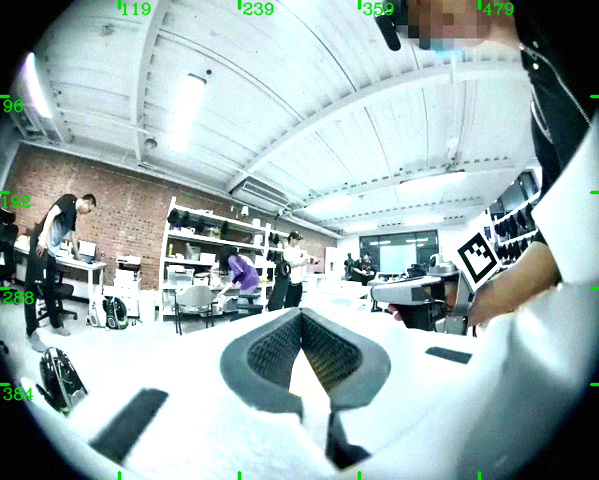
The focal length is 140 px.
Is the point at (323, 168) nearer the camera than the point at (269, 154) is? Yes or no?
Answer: no
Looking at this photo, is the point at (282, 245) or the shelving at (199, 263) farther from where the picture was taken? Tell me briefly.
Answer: Probably the point at (282, 245).
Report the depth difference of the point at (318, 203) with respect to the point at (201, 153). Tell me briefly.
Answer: 1.40m behind.
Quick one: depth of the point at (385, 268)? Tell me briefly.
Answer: Looks like 5.01m.
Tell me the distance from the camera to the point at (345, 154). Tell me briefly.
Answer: 2.17m or so.
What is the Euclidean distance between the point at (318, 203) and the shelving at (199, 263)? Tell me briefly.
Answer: They're about 2.79m apart.
